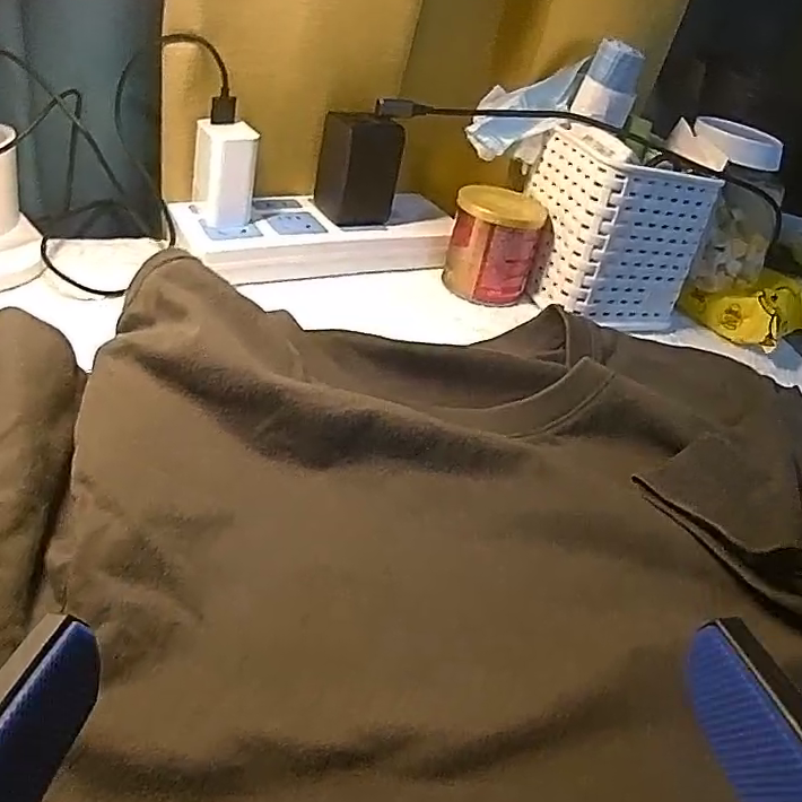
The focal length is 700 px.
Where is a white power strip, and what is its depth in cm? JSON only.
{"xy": [312, 237], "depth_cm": 40.1}
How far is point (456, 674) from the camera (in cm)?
22.0
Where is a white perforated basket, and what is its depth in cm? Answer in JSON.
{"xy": [629, 232], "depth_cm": 38.6}
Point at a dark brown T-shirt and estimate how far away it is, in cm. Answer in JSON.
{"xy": [402, 582], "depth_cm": 24.6}
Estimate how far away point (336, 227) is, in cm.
41.6
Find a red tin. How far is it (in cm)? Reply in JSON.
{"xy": [497, 242], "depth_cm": 40.4}
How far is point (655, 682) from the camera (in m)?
0.227
